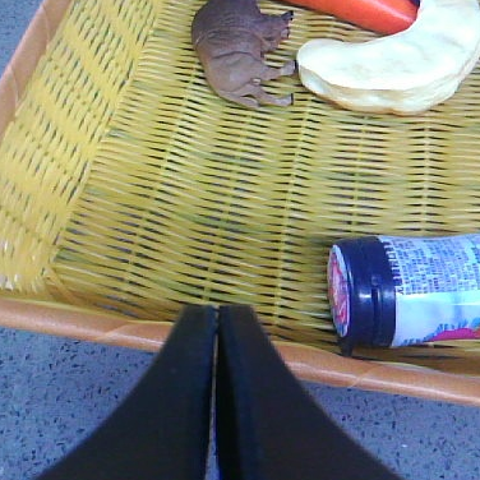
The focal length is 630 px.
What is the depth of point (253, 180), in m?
0.336
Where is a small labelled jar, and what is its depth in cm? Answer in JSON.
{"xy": [400, 290], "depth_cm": 25.5}
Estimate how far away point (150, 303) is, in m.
0.295
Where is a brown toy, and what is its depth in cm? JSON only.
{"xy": [232, 33], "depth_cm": 36.6}
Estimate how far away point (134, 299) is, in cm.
29.5
